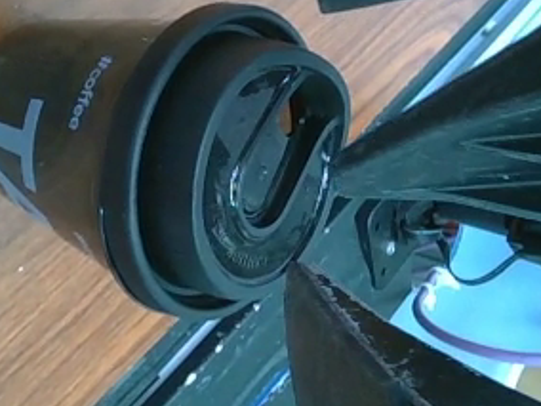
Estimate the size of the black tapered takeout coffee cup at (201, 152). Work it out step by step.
Physical size ≈ 10.9 cm
Endpoints: (40, 23), (309, 239)
Size in pixels = √((309 - 40)² + (239 - 23)²) = 345 px
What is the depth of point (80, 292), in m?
0.319
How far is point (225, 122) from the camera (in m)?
0.186
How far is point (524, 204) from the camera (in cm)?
17.4
